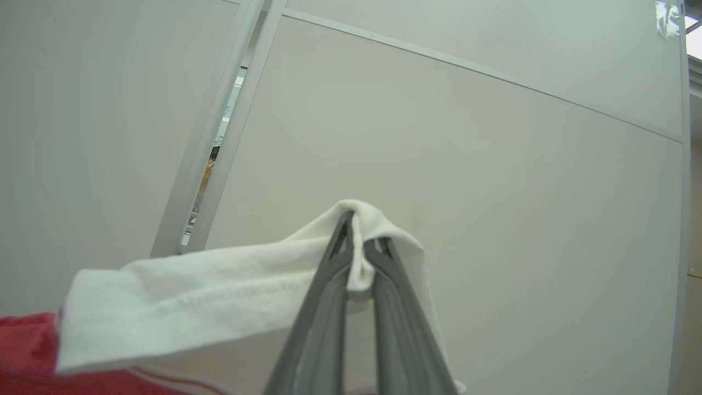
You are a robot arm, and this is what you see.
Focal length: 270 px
the depth at pixel (481, 154)?
55.8 cm
what is distance of pixel (532, 345) to the camera
51.9 cm
Estimate the distance from the camera to pixel (232, 182).
50.7 cm
Compute the depth of pixel (275, 96) in camera coordinates.
53.2 cm
distance from camera to pixel (216, 88)?
50.9 cm
Please report the distance between the lens and pixel (436, 230).
53.3 cm
What's the distance between pixel (481, 154) and pixel (232, 182)?
50.0 cm
